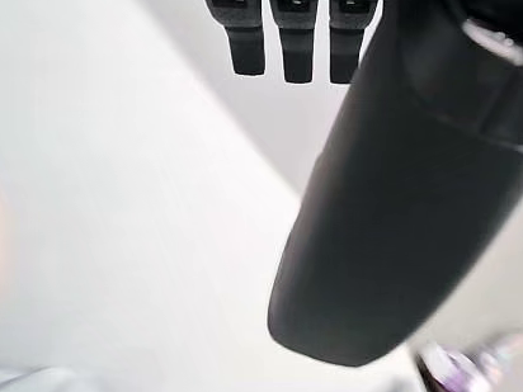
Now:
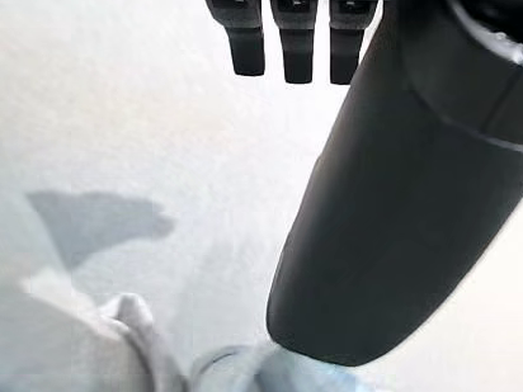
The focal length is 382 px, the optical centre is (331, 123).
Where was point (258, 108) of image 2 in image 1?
[71, 101]
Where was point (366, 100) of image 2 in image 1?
on the gripper
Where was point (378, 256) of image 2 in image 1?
on the gripper
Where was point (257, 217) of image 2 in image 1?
[30, 192]
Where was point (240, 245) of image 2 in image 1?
[3, 210]
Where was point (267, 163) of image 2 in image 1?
[61, 149]
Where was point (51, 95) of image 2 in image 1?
out of view
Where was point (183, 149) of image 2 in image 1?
out of view
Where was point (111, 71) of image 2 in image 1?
out of view
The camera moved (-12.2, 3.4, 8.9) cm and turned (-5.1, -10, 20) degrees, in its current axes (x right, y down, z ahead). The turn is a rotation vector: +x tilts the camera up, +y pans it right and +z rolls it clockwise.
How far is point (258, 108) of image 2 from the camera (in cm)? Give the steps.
Same point in image 1: (71, 101)
Lens distortion: small
With the camera's turn undone = (71, 101) rotated by (5.1, 10, -20) degrees = (160, 142)
Disparity in x = 160 - 258 = -98 px
Pixels from centre = 160 - 331 = -171 px
Depth = (focal length * move right - pixels from centre * move ahead) / disparity = (382 * (-12.2) - (-171) * 8.9) / (-98) = (-4660.4 - (-1521.9)) / (-98) = -3138.5 / (-98) = 32.0 cm
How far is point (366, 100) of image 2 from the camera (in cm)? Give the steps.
Same point in image 1: it moves with the camera, so can't triangulate
Depth: about 6.1 cm
